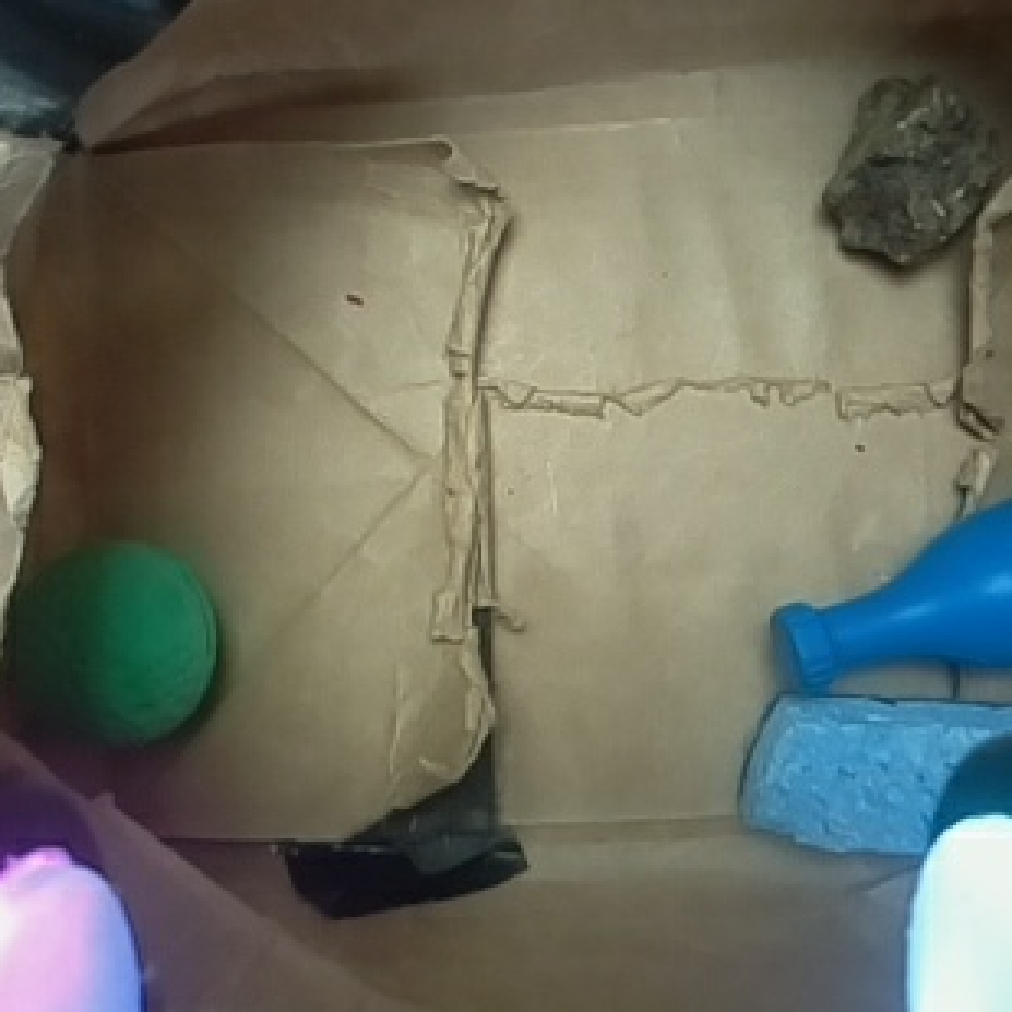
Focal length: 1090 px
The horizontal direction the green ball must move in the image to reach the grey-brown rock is right.
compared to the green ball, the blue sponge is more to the right in this shot.
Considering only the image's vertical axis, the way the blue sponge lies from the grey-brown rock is down.
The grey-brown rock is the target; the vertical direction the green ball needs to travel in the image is up.
